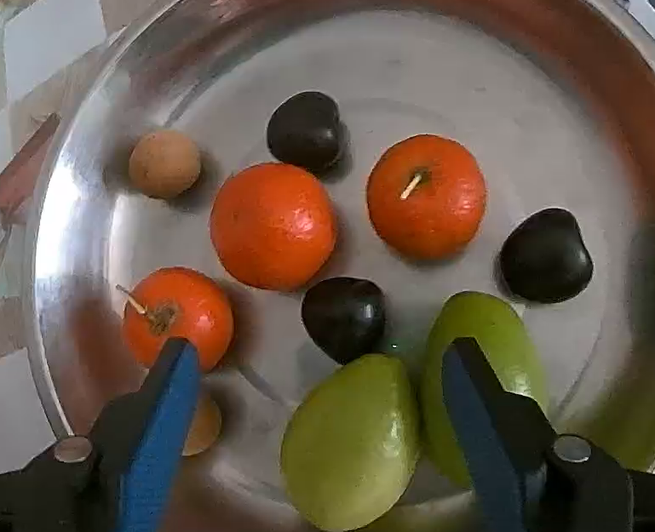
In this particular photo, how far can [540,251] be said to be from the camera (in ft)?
0.48

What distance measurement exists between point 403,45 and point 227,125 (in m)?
0.07

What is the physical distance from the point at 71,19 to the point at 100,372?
181 mm

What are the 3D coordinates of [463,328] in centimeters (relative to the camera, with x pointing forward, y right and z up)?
(14.1, 3.8, -1.8)

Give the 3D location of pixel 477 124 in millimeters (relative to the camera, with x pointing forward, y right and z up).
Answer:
(175, 53, 49)

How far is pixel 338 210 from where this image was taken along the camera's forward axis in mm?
182

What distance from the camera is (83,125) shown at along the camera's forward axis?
0.18m

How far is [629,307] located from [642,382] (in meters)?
0.03

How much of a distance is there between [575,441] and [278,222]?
101 mm

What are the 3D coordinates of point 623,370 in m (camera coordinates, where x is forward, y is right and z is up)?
(0.146, 0.094, -0.035)

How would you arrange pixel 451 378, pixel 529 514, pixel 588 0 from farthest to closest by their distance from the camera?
pixel 588 0 > pixel 451 378 > pixel 529 514

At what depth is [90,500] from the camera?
0.07m

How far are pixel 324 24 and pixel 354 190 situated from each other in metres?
0.07

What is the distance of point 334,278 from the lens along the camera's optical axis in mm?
163

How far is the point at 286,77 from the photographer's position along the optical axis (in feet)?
0.63

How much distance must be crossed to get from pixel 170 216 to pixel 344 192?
0.07m

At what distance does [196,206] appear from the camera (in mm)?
194

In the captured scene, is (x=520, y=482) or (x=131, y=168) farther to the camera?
(x=131, y=168)

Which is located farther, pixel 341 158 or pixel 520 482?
pixel 341 158

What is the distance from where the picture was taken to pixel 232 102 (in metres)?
0.20

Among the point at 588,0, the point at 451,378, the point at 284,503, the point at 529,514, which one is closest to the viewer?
the point at 529,514

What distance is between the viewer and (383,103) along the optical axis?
0.604ft
